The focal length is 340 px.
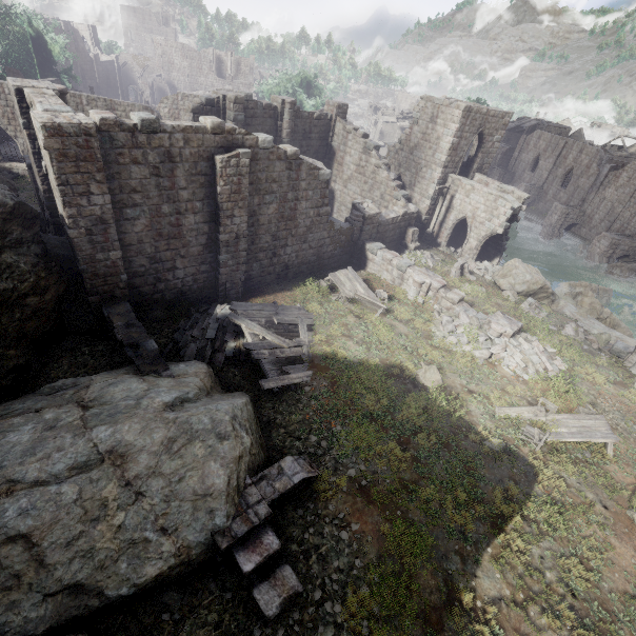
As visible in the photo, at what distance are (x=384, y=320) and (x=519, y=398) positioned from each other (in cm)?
622

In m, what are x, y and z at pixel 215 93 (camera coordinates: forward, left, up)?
(20.44, 6.23, 13.67)

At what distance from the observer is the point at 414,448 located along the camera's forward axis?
35.1 ft

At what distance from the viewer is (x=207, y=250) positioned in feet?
48.1

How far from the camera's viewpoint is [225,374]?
487 inches

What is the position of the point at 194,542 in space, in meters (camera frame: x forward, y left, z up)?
(7.16, 2.59, -4.72)

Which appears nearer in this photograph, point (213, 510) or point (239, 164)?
point (213, 510)

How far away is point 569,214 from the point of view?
4369 centimetres

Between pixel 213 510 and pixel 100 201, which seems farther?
pixel 100 201

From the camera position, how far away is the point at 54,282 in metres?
11.7

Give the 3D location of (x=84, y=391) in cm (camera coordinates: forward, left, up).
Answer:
(946, 647, -203)

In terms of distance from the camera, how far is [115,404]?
8960mm

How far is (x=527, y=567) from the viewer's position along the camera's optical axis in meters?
8.23

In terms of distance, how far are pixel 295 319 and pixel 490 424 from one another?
28.0 ft

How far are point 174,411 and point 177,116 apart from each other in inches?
1452

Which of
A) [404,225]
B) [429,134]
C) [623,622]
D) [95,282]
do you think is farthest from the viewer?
[429,134]

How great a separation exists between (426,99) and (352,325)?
20281 mm

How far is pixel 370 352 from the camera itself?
14463 mm

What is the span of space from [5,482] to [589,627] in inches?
505

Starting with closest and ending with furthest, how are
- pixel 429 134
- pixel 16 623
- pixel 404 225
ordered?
pixel 16 623 < pixel 404 225 < pixel 429 134

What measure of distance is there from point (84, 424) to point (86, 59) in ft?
281

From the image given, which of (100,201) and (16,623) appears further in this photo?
(100,201)

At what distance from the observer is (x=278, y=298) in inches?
677
